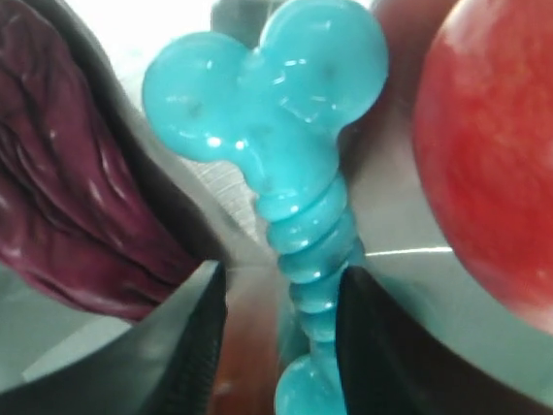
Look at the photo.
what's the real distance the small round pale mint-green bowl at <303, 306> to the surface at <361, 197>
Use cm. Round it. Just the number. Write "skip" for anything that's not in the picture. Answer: skip
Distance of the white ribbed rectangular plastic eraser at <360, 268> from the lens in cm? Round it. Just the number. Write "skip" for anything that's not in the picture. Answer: skip
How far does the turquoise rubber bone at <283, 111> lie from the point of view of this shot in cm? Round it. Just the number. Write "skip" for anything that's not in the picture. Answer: 11
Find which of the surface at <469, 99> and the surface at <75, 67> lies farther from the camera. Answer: surface at <75, 67>
